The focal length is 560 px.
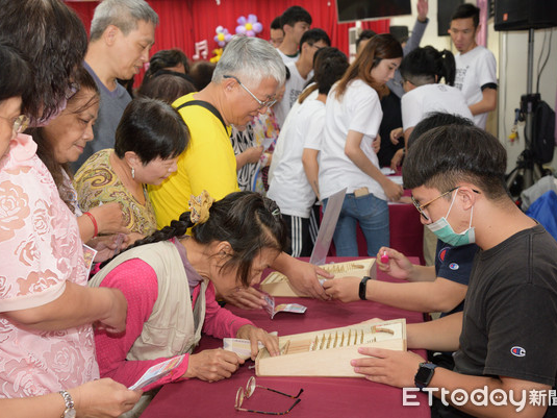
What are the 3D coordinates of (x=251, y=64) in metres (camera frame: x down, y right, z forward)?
(-0.51, -0.09, 1.97)

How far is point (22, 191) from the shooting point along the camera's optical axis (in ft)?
2.95

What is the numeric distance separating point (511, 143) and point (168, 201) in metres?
5.25

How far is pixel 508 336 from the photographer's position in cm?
119

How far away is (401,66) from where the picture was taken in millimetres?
3521

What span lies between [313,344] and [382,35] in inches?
82.0

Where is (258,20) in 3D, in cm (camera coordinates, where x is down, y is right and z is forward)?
(-307, -32, 917)

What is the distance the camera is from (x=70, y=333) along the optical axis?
1121mm

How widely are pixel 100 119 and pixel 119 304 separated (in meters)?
1.43

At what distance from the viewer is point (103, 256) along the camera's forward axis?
169cm

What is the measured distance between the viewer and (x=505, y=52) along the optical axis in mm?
6251

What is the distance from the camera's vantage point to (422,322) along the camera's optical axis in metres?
1.68

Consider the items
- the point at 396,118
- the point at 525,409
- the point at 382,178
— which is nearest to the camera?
the point at 525,409

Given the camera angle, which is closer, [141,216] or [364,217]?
[141,216]

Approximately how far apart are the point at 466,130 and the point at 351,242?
165 cm

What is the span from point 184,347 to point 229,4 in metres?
8.55

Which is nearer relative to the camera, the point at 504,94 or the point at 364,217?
the point at 364,217

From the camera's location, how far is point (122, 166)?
6.14 feet

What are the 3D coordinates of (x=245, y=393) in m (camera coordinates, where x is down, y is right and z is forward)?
(0.42, -0.08, 1.27)

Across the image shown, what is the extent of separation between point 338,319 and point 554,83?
168 inches

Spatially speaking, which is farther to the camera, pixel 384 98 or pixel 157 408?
pixel 384 98

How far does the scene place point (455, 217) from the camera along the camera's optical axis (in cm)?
136

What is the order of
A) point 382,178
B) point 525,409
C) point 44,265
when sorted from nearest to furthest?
point 44,265 < point 525,409 < point 382,178
